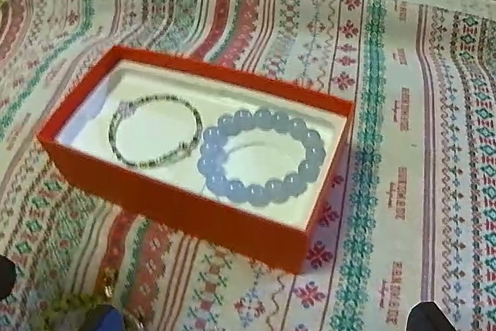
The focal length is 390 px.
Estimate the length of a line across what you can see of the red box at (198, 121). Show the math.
True size: about 10.5 cm
Endpoints: (162, 223), (218, 66)
Apparent size = sqrt((218 - 162)^2 + (223 - 66)^2) = 167 px
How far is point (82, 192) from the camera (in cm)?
25.6
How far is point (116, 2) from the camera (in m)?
0.354
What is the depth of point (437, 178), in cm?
24.9
